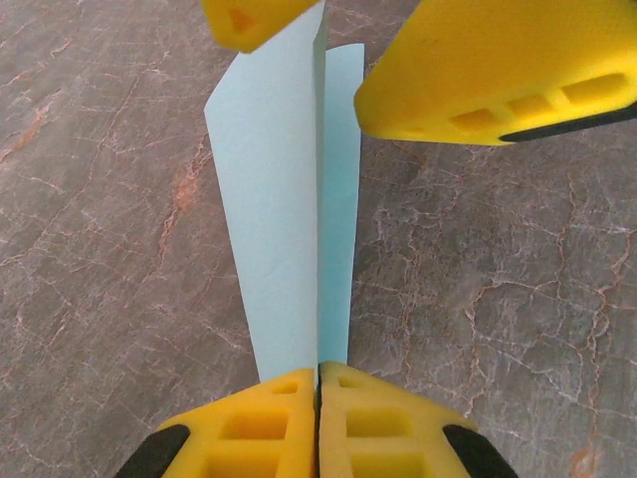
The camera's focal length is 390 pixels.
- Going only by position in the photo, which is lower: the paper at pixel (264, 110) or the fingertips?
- The fingertips are lower in the photo.
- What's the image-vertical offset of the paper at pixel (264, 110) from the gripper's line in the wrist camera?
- About 5 centimeters up.
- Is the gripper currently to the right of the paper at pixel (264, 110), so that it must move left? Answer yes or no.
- yes
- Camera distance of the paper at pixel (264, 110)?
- Estimated at 18 centimeters.
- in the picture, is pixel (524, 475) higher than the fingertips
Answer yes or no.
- No.
